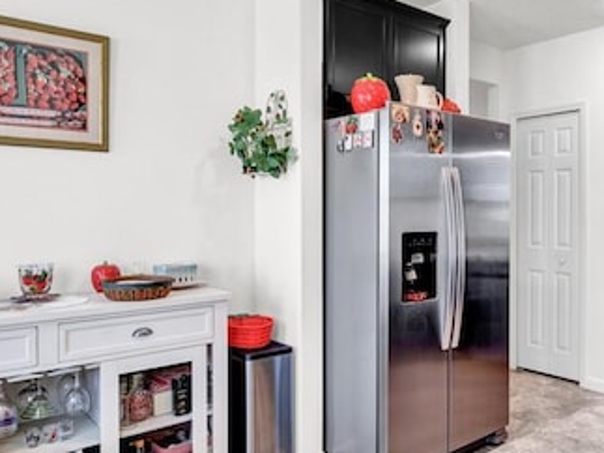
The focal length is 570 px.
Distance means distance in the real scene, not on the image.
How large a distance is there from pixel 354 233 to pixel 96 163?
4.06 ft

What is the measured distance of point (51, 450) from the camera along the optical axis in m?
2.39

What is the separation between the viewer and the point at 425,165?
274 cm

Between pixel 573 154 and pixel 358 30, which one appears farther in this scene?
pixel 573 154

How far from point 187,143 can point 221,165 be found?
206 mm

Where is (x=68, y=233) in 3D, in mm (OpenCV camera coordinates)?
(-1017, 28, 2823)

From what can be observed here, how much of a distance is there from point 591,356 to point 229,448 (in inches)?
109

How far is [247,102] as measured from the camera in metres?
3.26

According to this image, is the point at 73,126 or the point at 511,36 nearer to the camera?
the point at 73,126

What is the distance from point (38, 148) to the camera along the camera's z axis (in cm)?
276

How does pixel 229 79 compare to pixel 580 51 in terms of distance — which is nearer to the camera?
pixel 229 79

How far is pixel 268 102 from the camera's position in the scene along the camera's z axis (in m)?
3.16

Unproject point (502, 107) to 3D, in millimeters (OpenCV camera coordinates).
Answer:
(1683, -1001, 4573)

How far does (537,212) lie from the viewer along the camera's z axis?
174 inches

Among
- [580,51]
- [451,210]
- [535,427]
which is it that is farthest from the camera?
[580,51]

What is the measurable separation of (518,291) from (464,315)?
1968 millimetres

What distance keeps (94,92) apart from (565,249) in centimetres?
337

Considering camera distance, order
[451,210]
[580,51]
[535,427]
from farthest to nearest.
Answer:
1. [580,51]
2. [535,427]
3. [451,210]

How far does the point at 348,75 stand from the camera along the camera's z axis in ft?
10.4

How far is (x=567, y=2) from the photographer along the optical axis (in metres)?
3.50

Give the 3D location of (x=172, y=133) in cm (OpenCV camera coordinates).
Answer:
(-62, -47, 307)

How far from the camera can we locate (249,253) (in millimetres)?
3293

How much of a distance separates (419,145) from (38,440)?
6.54 ft
